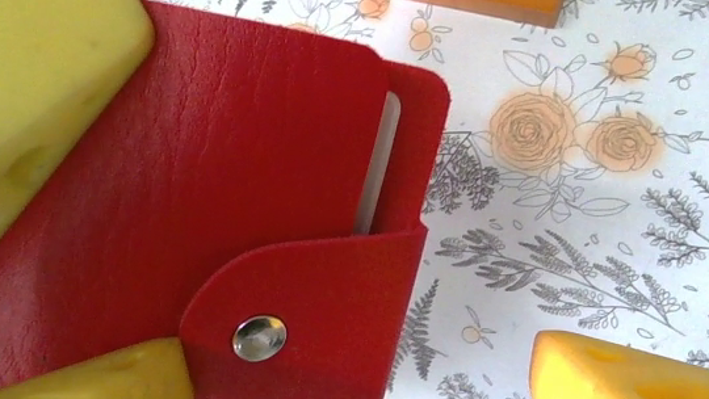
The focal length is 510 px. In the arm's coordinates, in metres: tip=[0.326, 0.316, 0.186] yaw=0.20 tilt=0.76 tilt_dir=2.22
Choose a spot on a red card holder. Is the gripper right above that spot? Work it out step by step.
Red card holder: pixel (197, 214)
Going straight down, the gripper lands at: (363, 360)
Offset right in the image ≈ -0.016 m
Offset up in the image ≈ 0.025 m
Image right, in the arm's axes = (cos(yaw), sin(yaw)) = (cos(0.20), sin(0.20)) = (0.980, 0.199)
Image up, in the arm's axes = (-sin(yaw), cos(yaw)) = (-0.199, 0.980)
Move = offset right × image right + offset up × image up = -0.016 × (0.980, 0.199) + 0.025 × (-0.199, 0.980) = (-0.021, 0.021) m
Target = tip + move = (0.326, 0.316) + (-0.021, 0.021) = (0.305, 0.337) m
Length of the move = √((-0.021)² + 0.021²) = 0.030 m
Lined up (within 0.02 m)? 0.030 ≥ 0.02, so no
